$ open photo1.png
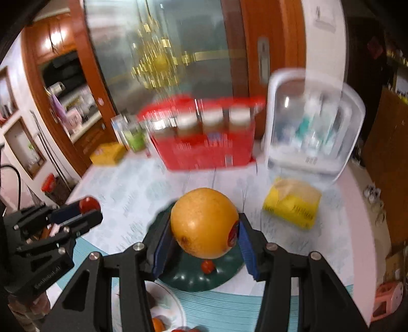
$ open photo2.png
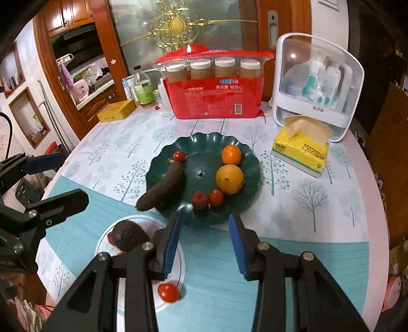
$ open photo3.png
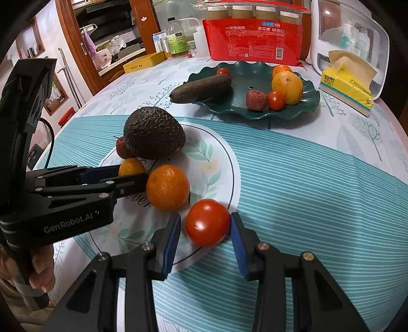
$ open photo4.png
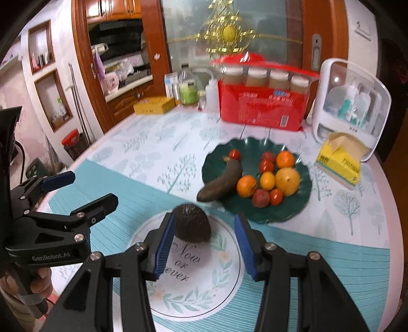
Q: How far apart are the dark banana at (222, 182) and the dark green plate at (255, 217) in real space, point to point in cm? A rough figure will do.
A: About 8 centimetres
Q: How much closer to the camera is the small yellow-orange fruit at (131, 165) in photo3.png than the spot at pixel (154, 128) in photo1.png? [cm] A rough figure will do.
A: 23 centimetres
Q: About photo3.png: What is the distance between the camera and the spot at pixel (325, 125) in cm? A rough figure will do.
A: About 17 centimetres
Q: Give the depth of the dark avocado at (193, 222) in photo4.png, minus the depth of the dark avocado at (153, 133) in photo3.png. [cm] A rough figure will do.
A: 7 centimetres
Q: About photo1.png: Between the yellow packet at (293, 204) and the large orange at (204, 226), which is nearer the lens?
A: The large orange
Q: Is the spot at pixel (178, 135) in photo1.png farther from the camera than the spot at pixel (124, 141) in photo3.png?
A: Yes
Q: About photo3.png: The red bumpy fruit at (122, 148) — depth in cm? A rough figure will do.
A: About 18 centimetres
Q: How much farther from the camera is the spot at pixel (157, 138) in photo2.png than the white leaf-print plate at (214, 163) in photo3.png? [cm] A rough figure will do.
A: 28 centimetres
